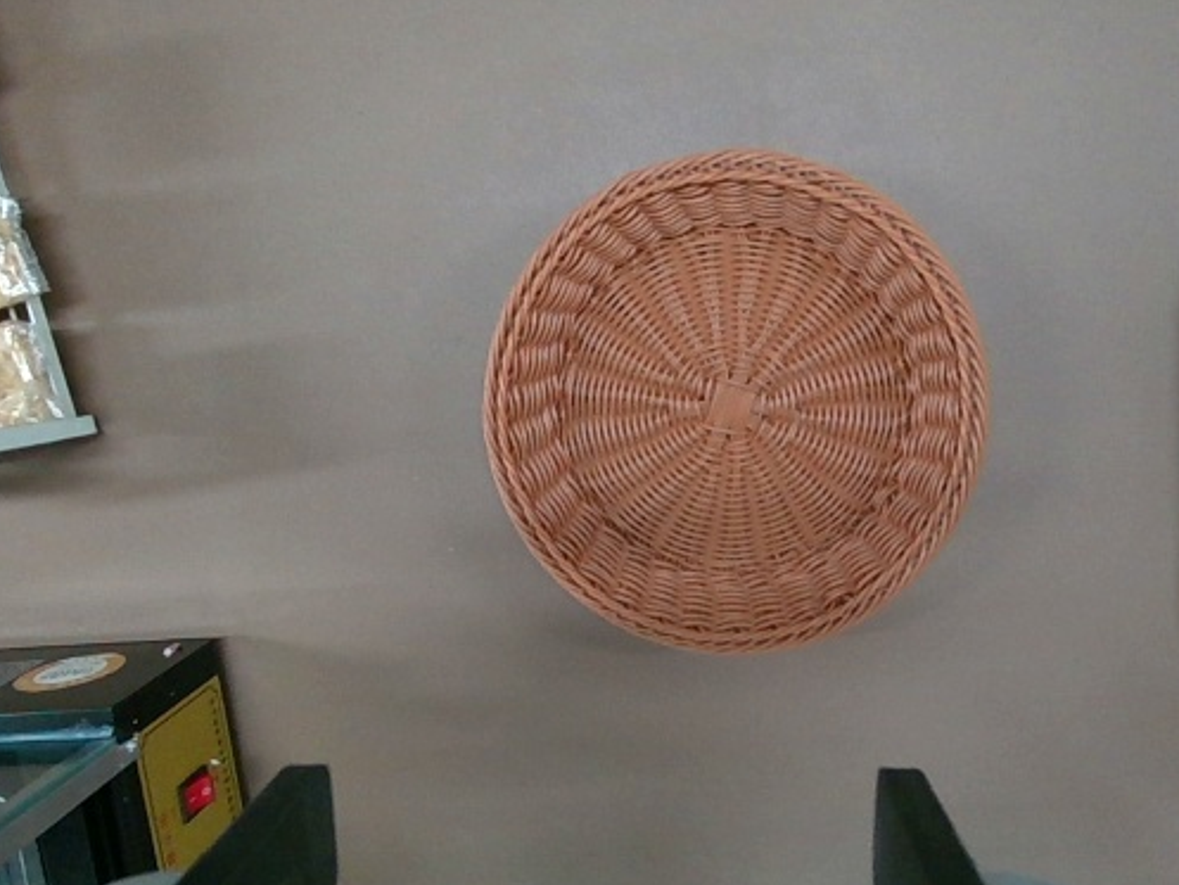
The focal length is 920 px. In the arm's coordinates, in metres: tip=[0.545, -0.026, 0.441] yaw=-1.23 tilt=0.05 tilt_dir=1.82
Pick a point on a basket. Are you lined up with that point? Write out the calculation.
Basket: pixel (734, 392)
Going straight down, the gripper lands at: (690, 460)
Error right in the picture ≈ 0.028 m
Error up in the picture ≈ 0.042 m
Picture right, in the arm's axes = (cos(yaw), sin(yaw)) = (cos(-1.23), sin(-1.23)) = (0.334, -0.942)
Picture up, in the arm's axes = (-sin(yaw), cos(yaw)) = (0.942, 0.334)
Move = error right * picture right + error up * picture up = 0.028 * (0.334, -0.942) + 0.042 * (0.942, 0.334) = (0.049, -0.012) m
Target = tip + move = (0.545, -0.026) + (0.049, -0.012) = (0.594, -0.038) m
Distance to move = sqrt(0.049^2 + (-0.012)^2) = 0.050 m
Lined up (within 0.02 m)? 0.050 >= 0.02, so no
